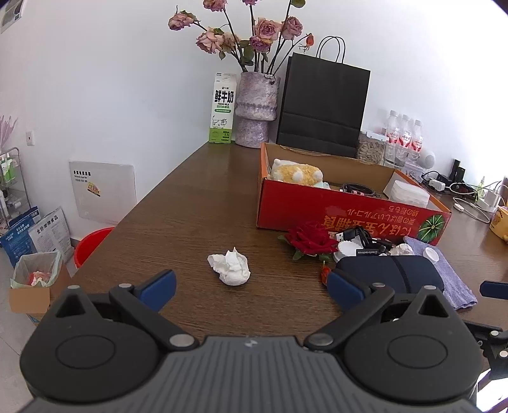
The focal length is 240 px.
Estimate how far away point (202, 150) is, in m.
0.642
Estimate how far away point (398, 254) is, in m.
0.265
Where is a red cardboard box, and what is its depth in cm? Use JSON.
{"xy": [318, 206], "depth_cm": 29.6}
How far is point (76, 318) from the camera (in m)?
0.056
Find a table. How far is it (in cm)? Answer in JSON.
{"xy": [177, 223], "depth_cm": 31.1}
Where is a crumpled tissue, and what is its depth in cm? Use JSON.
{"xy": [229, 267], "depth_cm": 22.3}
